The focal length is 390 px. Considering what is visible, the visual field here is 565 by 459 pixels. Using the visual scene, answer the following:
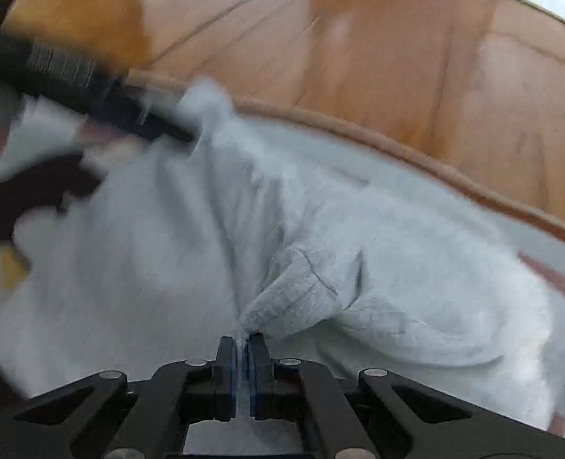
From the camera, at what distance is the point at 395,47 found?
0.48 meters

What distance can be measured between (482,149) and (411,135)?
80 mm

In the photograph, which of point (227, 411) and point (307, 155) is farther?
point (307, 155)

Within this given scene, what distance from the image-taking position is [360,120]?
364 mm

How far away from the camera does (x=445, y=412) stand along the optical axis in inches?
2.81

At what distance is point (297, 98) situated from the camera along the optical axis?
15.03 inches

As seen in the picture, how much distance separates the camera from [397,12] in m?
0.57

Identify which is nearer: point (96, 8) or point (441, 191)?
point (441, 191)

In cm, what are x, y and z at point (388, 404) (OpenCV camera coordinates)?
(2.3, 3.5, 7.2)

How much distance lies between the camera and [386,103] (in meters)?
0.39

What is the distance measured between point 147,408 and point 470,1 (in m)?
0.95

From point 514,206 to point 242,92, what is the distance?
285 mm

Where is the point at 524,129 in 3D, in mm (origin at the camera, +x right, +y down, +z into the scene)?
(290, -123, 390)

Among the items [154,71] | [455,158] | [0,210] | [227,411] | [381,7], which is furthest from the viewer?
[381,7]

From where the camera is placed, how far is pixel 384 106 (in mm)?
383

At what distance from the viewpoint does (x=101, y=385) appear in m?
0.07

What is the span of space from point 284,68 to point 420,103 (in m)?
0.16
